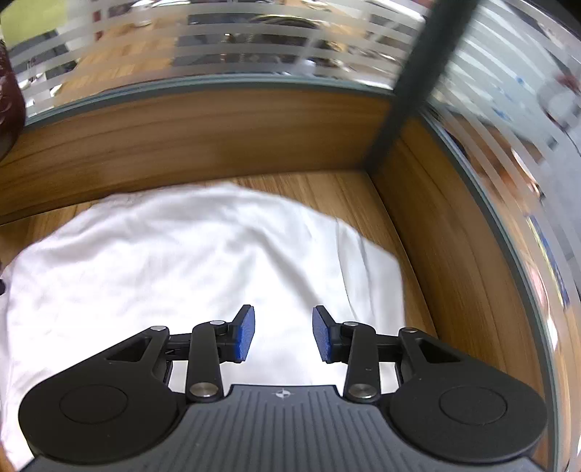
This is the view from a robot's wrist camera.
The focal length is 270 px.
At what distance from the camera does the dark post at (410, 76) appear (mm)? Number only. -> 236
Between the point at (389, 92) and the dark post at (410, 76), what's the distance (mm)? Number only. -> 35
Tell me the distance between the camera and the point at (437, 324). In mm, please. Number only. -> 286
